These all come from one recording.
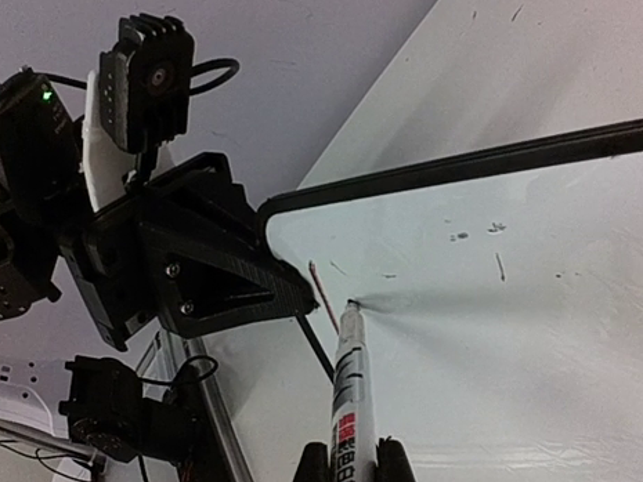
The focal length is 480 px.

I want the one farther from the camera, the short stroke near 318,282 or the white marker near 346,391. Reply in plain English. Comparing the short stroke near 318,282 with the white marker near 346,391, the object at greater depth is the short stroke.
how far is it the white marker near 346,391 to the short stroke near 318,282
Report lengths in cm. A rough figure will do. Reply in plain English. The direct distance between the white marker near 346,391 and the short stroke near 318,282 works out to 7 cm.
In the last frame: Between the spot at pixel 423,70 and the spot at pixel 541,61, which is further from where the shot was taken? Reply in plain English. Given the spot at pixel 541,61 and the spot at pixel 423,70, the farther one from the lens is the spot at pixel 423,70.
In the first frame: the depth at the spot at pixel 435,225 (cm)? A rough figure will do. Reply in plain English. The spot at pixel 435,225 has a depth from the camera of 12 cm.
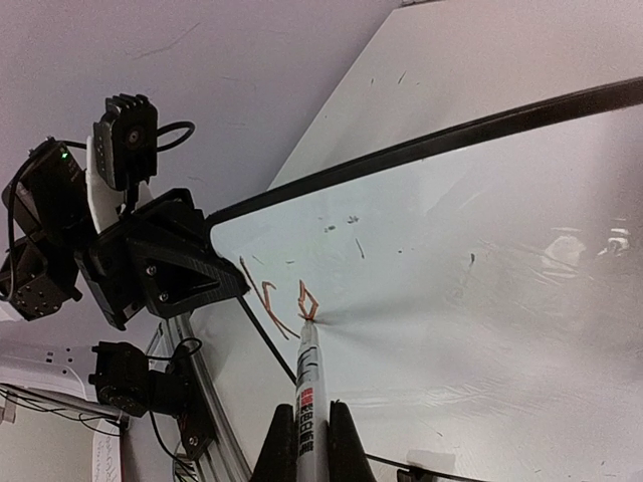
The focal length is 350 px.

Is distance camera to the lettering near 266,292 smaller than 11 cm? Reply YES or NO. NO
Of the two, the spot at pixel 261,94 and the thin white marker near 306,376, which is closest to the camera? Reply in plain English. Of the spot at pixel 261,94 and the thin white marker near 306,376, the shallower in depth is the thin white marker near 306,376.
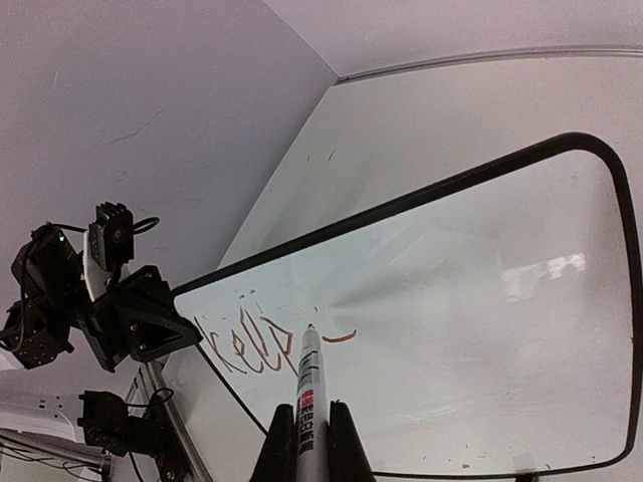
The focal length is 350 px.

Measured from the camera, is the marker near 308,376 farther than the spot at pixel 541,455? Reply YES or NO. NO
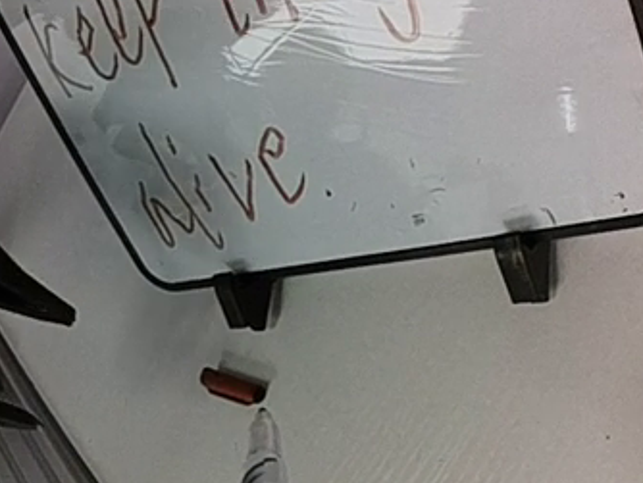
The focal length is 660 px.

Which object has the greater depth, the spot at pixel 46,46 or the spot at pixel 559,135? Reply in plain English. As for the spot at pixel 46,46 and the spot at pixel 559,135, the farther away is the spot at pixel 46,46.
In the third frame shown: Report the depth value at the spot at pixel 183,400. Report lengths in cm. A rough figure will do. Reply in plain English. The distance from the camera to the spot at pixel 183,400 is 52 cm.
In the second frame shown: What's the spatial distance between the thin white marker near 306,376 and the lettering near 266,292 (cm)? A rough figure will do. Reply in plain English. The distance from the thin white marker near 306,376 to the lettering near 266,292 is 7 cm.
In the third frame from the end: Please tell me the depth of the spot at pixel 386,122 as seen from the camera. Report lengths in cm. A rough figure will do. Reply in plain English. The spot at pixel 386,122 has a depth from the camera of 43 cm.
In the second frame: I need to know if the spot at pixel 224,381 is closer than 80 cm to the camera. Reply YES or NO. YES
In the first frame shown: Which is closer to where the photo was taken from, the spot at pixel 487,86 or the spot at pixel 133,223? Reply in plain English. Of the spot at pixel 487,86 and the spot at pixel 133,223, the one in front from the camera's view is the spot at pixel 133,223.
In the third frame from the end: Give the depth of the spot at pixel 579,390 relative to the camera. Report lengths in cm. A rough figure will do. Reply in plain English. The spot at pixel 579,390 has a depth from the camera of 10 cm.
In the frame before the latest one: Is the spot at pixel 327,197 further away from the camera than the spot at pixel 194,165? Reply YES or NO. NO
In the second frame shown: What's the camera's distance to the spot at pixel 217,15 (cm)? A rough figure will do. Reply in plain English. From the lens, the spot at pixel 217,15 is about 46 cm away.
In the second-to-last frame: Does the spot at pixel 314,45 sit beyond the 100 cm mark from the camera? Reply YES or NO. NO
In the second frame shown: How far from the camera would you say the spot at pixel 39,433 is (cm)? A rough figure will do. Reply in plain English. Looking through the camera, the spot at pixel 39,433 is about 61 cm away.
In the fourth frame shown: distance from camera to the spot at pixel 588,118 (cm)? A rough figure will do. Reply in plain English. The spot at pixel 588,118 is at a depth of 23 cm.
